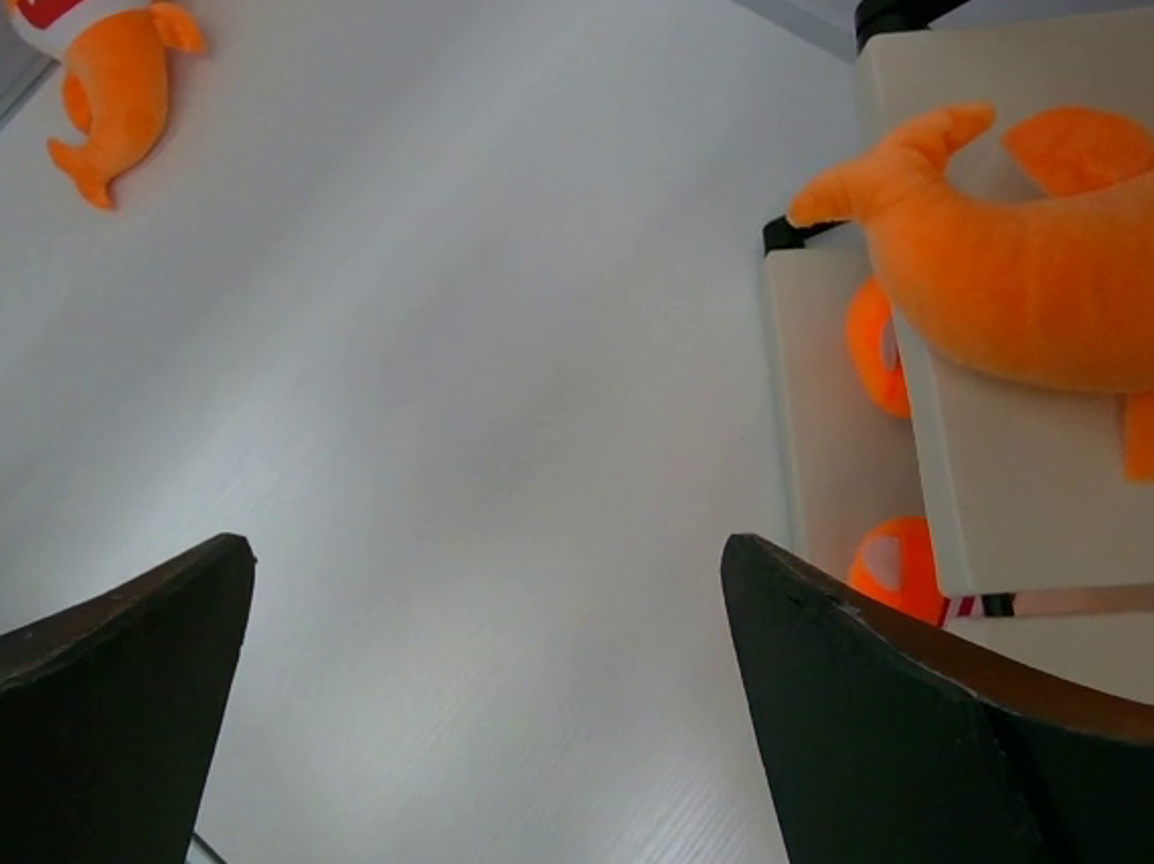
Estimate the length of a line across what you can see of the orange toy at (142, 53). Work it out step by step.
Actual span ≈ 10.8 cm
Edge pixels: (65, 76), (201, 37)
Apparent span = √((201 - 65)² + (76 - 37)²) = 141 px
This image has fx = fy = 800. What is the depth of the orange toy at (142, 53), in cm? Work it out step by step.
Depth = focal length · actual span / apparent span = 800 · 10.8 / 141 = 61.3 cm
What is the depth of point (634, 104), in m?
0.587
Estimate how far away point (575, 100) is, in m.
0.592
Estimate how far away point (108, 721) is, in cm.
9.4
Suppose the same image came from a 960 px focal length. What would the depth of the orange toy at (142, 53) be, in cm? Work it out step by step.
Depth = focal length · actual span / apparent span = 960 · 10.8 / 141 = 73.5 cm
